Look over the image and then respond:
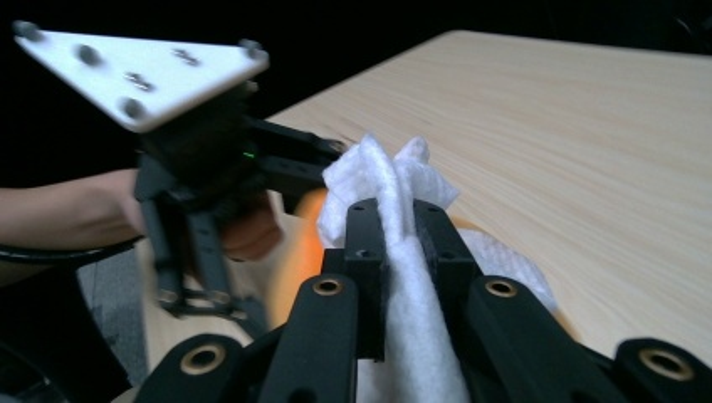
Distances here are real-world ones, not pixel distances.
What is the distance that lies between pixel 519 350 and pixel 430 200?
3.38 inches

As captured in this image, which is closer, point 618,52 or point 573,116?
point 573,116

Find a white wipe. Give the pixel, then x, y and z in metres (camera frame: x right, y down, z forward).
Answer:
(395, 209), at (0.010, 0.002, 0.094)

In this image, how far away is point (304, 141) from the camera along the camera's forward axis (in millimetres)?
206

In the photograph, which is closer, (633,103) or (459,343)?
(459,343)

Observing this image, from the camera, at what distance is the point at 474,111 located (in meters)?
0.422

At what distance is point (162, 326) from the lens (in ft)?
0.942

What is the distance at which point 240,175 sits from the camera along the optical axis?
195mm

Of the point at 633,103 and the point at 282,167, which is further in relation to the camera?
the point at 633,103

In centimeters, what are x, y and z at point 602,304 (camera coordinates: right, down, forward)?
(14.4, 6.0, 21.2)

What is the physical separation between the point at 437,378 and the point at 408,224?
0.040m

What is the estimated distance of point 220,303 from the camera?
0.157 meters

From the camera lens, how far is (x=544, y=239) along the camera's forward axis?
0.258 m

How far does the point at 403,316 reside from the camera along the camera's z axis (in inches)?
2.84

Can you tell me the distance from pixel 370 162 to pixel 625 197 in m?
0.248

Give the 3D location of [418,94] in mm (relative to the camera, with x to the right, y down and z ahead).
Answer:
(86, -145, 495)

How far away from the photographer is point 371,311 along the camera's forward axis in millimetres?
74

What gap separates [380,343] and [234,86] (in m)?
0.147
